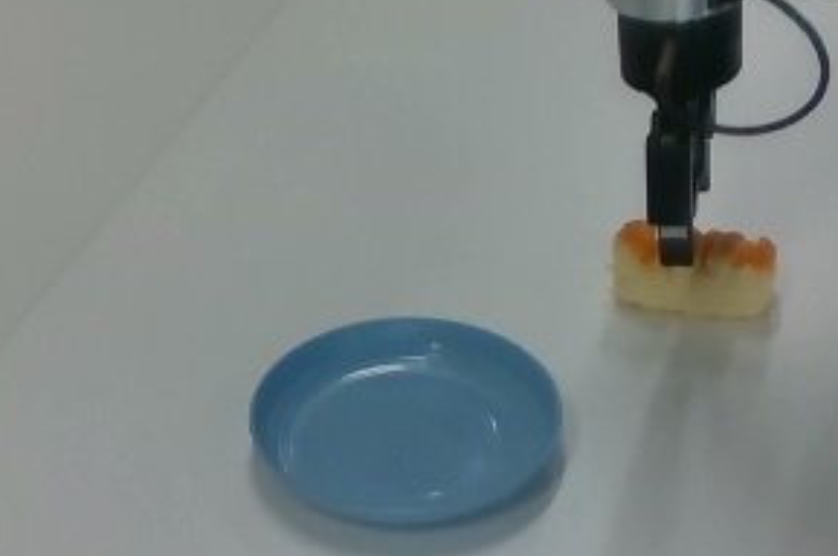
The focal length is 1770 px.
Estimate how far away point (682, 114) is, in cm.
108.6
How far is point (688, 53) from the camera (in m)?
1.063
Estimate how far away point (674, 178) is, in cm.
107.6
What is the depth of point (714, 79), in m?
1.076
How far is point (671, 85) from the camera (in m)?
1.077
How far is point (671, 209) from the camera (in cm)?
109.2
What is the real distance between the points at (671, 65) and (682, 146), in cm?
5.0
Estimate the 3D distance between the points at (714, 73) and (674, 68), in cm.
2.6
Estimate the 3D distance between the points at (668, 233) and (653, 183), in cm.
4.8
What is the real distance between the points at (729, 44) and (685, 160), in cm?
7.5
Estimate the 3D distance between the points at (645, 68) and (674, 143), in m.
0.051
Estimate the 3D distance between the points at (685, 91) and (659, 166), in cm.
4.9
